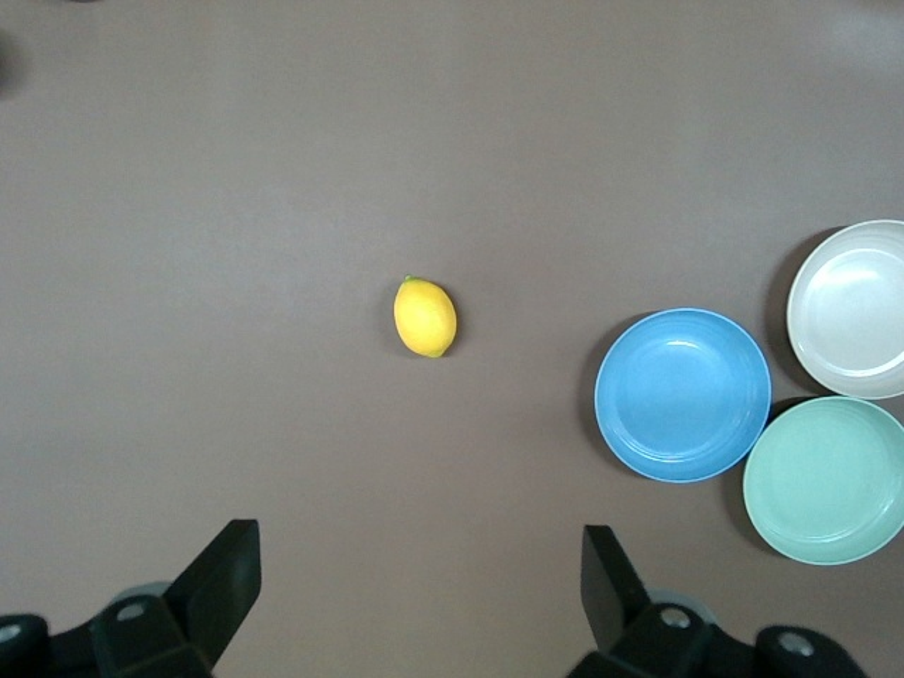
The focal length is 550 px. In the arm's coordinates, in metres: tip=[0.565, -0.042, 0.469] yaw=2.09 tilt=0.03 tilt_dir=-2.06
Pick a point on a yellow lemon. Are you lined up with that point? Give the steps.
Yellow lemon: at (425, 311)
Going straight down, the gripper lands at: (455, 373)
Error right in the picture ≈ -0.028 m
Error up in the picture ≈ 0.072 m
Picture right, in the arm's axes = (cos(yaw), sin(yaw)) = (cos(2.09), sin(2.09)) = (-0.496, 0.868)
Picture up, in the arm's axes = (-sin(yaw), cos(yaw)) = (-0.868, -0.496)
Move = error right × picture right + error up × picture up = -0.028 × (-0.496, 0.868) + 0.072 × (-0.868, -0.496) = (-0.049, -0.060) m
Target = tip + move = (0.565, -0.042) + (-0.049, -0.060) = (0.516, -0.102) m
Length of the move = √((-0.049)² + (-0.060)²) = 0.077 m
Lined up (within 0.02 m)? 0.077 ≥ 0.02, so no
